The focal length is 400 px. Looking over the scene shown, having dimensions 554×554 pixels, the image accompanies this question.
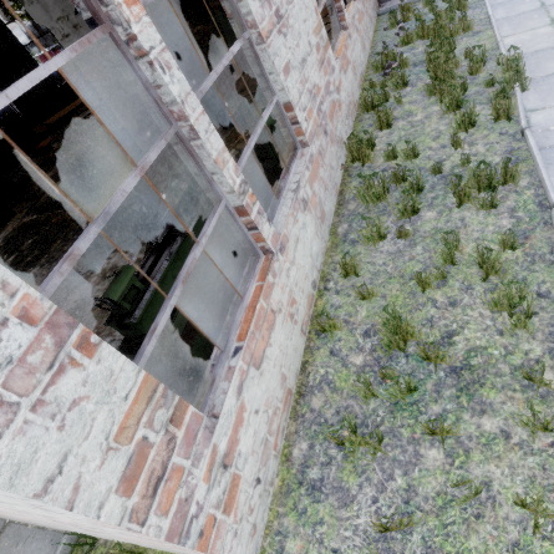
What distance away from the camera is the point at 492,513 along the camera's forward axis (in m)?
2.98

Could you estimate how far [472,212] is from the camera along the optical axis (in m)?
4.81

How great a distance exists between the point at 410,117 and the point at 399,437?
554 cm

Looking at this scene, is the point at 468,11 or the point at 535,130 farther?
the point at 468,11

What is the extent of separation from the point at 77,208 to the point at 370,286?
7.81m

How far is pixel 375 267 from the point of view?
195 inches

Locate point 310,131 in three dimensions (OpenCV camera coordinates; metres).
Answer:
(0.49, -2.05, 5.39)

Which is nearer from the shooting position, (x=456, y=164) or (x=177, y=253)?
(x=177, y=253)

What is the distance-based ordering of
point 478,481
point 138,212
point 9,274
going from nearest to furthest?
1. point 9,274
2. point 478,481
3. point 138,212

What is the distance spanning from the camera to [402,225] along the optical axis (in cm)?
487

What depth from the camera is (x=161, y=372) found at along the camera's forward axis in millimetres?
5265

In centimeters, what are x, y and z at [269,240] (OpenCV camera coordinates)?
(-6, -39, 412)

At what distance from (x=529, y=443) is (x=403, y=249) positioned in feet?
8.25

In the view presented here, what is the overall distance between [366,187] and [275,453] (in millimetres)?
3598

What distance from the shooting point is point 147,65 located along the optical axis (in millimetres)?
2850

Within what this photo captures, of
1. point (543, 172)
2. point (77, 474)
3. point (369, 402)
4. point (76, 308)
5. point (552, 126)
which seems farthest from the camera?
point (76, 308)

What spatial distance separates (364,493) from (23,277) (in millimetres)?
7874

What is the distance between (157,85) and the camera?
2.96m

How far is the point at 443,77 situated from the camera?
6.29 meters

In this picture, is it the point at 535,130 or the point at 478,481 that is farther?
the point at 535,130

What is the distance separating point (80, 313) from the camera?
6.89m

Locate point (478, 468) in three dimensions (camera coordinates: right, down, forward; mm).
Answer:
(1639, 1531, 3186)

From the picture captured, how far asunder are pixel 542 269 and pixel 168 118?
3.92 metres
